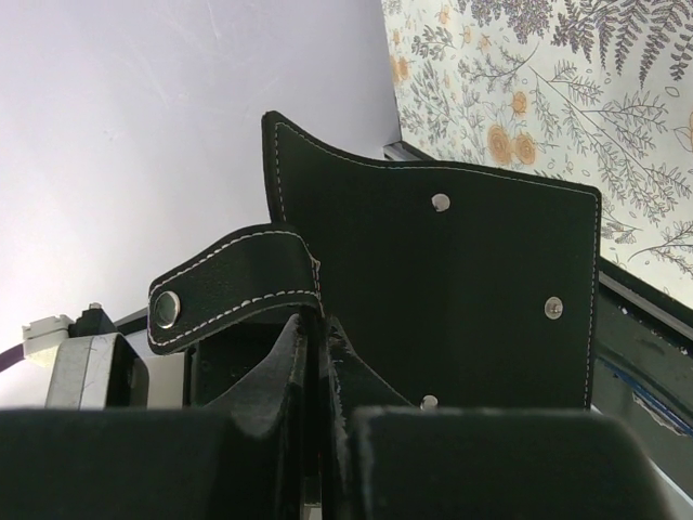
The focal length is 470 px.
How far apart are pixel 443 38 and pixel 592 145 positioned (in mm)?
224

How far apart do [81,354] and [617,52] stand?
333 millimetres

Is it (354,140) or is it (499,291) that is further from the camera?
(354,140)

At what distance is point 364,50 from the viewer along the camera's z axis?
712 millimetres

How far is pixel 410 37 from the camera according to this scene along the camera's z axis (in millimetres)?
557

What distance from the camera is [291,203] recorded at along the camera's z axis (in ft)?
0.501

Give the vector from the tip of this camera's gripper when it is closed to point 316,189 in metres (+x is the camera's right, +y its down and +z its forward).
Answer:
(0.000, -0.044, 0.009)

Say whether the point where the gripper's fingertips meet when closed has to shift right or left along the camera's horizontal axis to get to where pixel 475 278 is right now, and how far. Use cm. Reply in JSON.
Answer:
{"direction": "right", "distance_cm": 6.0}

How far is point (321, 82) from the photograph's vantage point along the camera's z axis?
716 mm

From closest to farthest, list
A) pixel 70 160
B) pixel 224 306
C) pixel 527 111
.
pixel 224 306
pixel 527 111
pixel 70 160

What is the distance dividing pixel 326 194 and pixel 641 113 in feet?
0.764

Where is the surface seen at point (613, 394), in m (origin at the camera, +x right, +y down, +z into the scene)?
(0.222, 0.112, 0.400)

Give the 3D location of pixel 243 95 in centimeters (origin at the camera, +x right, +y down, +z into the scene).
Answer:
(-15.5, -24.5, 69.2)

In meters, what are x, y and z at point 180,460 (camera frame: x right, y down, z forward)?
(-0.011, 0.014, 0.031)

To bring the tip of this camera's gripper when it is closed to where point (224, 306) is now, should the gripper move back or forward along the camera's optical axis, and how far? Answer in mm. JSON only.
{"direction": "back", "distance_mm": 27}

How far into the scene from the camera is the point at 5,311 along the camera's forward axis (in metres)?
0.732

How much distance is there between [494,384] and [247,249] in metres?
0.115

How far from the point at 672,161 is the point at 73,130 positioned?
69.6 cm

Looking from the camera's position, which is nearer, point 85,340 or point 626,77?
point 85,340

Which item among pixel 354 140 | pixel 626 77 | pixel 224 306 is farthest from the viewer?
pixel 354 140

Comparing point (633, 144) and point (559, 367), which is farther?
point (633, 144)

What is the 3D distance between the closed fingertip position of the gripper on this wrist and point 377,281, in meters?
0.033

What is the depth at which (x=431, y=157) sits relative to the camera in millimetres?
617

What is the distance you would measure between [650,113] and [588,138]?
5.5cm

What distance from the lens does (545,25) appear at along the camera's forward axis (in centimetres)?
34.3

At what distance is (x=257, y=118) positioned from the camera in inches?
28.07

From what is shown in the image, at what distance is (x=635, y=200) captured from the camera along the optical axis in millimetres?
318
